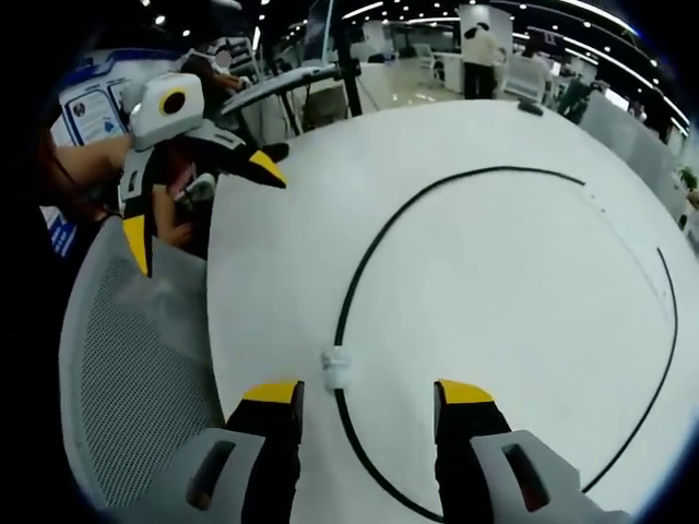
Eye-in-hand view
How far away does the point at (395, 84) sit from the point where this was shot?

The camera is 128.7in from the point at (395, 84).

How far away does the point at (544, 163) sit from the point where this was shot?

The camera is 11.8in from the point at (544, 163).

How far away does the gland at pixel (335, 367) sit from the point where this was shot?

The camera is 6.8in from the gland at pixel (335, 367).

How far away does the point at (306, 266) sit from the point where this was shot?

The camera is 9.4in from the point at (306, 266).

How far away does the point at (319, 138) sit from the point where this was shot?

The camera is 17.1in from the point at (319, 138).

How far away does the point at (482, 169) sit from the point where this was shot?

The camera is 11.4in from the point at (482, 169).

